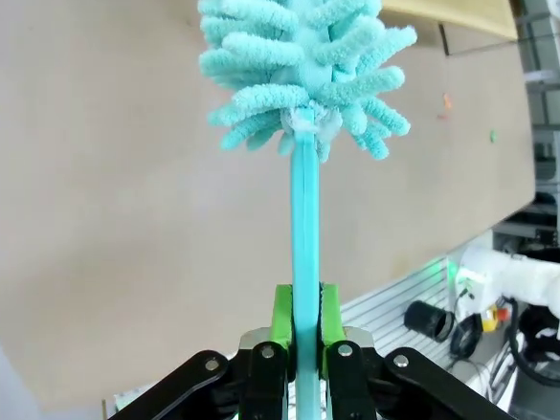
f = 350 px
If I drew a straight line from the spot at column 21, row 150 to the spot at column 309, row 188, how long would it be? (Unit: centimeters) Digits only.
34.9
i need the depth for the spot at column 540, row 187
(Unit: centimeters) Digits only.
151.9
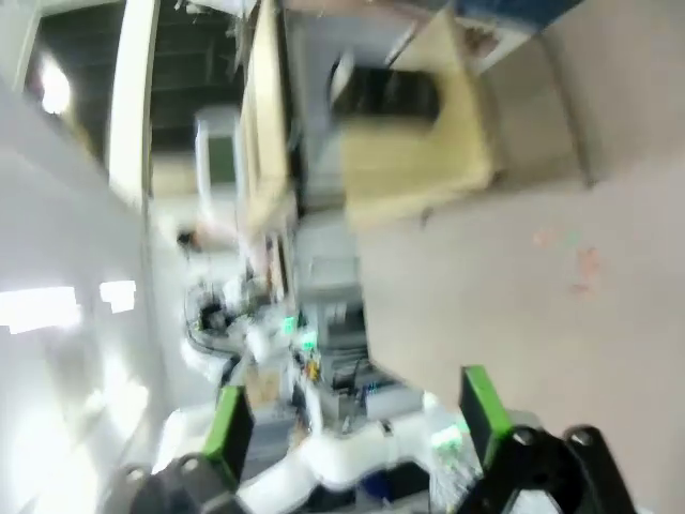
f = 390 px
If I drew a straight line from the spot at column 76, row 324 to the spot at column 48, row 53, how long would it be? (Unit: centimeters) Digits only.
426.8
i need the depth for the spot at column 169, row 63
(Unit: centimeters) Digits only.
487.5
